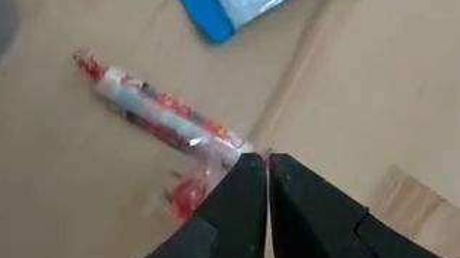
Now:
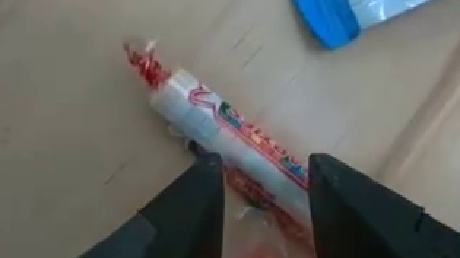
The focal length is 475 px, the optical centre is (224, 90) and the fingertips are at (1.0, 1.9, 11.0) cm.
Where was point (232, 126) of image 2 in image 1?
[152, 97]
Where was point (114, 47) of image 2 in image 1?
[67, 57]
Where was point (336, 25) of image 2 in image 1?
[220, 27]
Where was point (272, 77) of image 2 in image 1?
[182, 66]
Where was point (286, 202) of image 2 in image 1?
[194, 139]
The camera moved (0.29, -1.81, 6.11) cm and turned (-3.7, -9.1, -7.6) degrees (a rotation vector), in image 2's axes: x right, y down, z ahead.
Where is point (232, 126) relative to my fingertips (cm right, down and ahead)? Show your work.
In image 1: (152, 97)
Lens distortion: small
With the camera's turn undone = (152, 97) rotated by (3.7, 9.1, 7.6) degrees = (229, 62)
Shift in y = 62 - 126 = -64 px
Pixels from centre = 62 - 90 = -28 px
Depth = (focal length * move down - pixels from centre * move ahead) / shift = (475 * (-1.81) - (-28) * 6.11) / (-64) = (-859.75 - (-171.08)) / (-64) = -688.67 / (-64) = 10.8 cm
Right of the camera = (x - centre x) * depth / focal length = (232 - 224) * 10.8 / 475 = 0.2 cm
Down from the camera = (y - centre y) * depth / focal length = (126 - 90) * 10.8 / 475 = 0.8 cm
Offset = (right, down, depth) - fingertips = (0.2, 0.8, 10.8) - (1.0, 1.9, 11.0) = (-0.8, -1.1, -0.2) cm
Between the fingers? maybe
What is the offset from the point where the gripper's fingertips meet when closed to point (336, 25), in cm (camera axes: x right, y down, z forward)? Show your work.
In image 1: (220, 27)
Lens distortion: small
With the camera's turn undone = (220, 27) rotated by (3.7, 9.1, 7.6) degrees = (307, 0)
Shift in x = 307 - 336 = -29 px
Pixels from centre = 307 - 224 = 83 px
Depth = (focal length * move right - pixels from centre * move ahead) / shift = (475 * 0.29 - 83 * 6.11) / (-29) = (137.75 - 507.13) / (-29) = -369.38 / (-29) = 12.7 cm
Right of the camera = (x - centre x) * depth / focal length = (336 - 224) * 12.7 / 475 = 3.0 cm
Down from the camera = (y - centre y) * depth / focal length = (25 - 90) * 12.7 / 475 = -1.7 cm
Offset = (right, down, depth) - fingertips = (3.0, -1.7, 12.7) - (1.0, 1.9, 11.0) = (2.0, -3.6, 1.7) cm
Between the fingers? no
